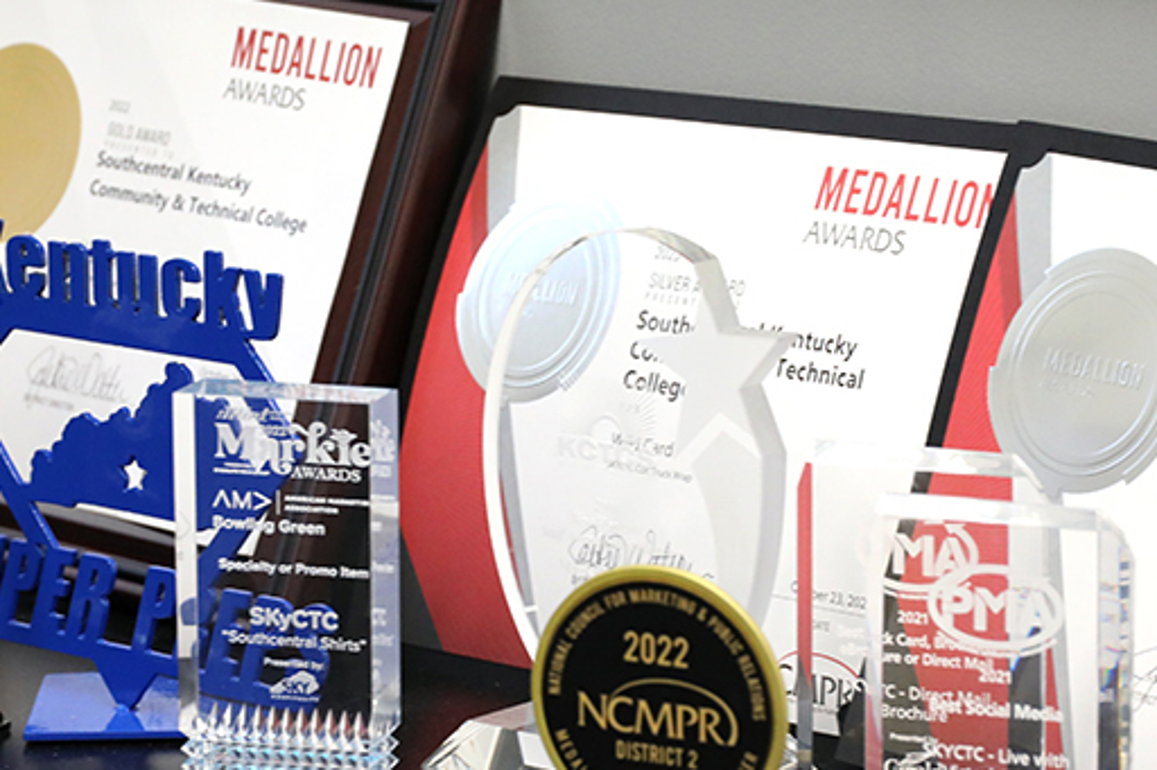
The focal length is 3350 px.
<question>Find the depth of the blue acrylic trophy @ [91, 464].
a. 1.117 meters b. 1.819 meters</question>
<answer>a.</answer>
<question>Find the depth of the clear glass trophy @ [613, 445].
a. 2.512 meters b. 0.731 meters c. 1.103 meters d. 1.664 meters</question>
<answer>c.</answer>
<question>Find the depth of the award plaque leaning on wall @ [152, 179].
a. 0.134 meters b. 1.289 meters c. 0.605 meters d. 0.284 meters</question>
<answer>b.</answer>
